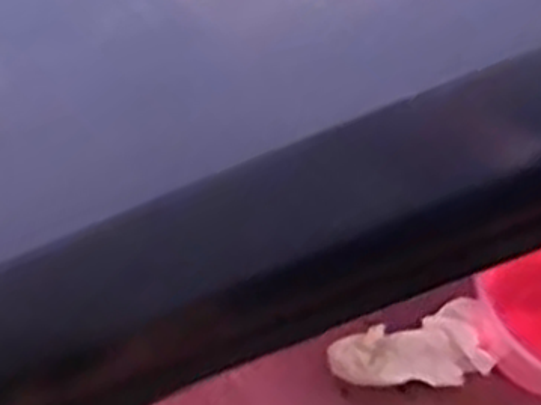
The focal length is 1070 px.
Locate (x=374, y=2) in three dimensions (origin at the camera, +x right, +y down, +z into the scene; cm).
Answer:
(3.7, -7.1, 37.4)

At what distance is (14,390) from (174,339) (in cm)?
6.3

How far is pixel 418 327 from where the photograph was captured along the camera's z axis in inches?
22.27

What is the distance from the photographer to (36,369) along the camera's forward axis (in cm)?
40.1

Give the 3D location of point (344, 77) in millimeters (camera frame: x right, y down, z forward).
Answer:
(26, -44, 379)

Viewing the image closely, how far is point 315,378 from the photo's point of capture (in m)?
0.571

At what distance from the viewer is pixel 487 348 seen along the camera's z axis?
57.3 centimetres

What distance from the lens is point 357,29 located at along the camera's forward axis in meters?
0.378

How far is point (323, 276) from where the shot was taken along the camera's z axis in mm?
396

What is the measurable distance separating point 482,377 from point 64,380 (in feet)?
0.827

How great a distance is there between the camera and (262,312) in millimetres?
402

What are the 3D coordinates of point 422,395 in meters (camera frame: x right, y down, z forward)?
(0.079, 0.100, 0.570)

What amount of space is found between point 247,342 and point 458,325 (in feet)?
0.628

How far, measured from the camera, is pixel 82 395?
0.408m

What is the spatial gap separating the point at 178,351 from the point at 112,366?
0.026 meters

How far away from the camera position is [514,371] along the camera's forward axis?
0.571 metres
